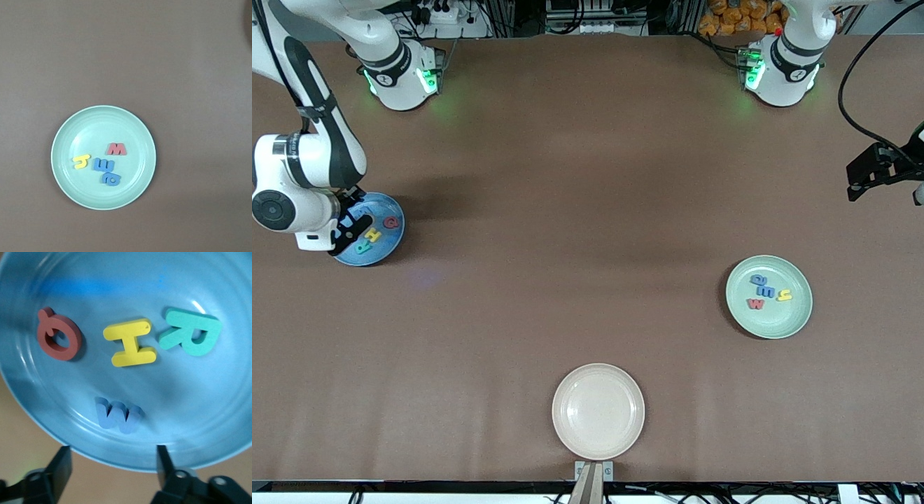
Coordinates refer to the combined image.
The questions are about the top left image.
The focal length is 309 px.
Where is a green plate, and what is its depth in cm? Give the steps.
Position in the image: (79, 190)
Edge pixels: (50, 157), (156, 157)
Size in pixels = 156 - 50 = 106 px
Actual size ≈ 20.1 cm
Distance = focal length * actual size / size in pixels = 309 * 20.1 / 106 = 58.6 cm
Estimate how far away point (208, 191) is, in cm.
62.0
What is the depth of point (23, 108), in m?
0.604
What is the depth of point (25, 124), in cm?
60.7
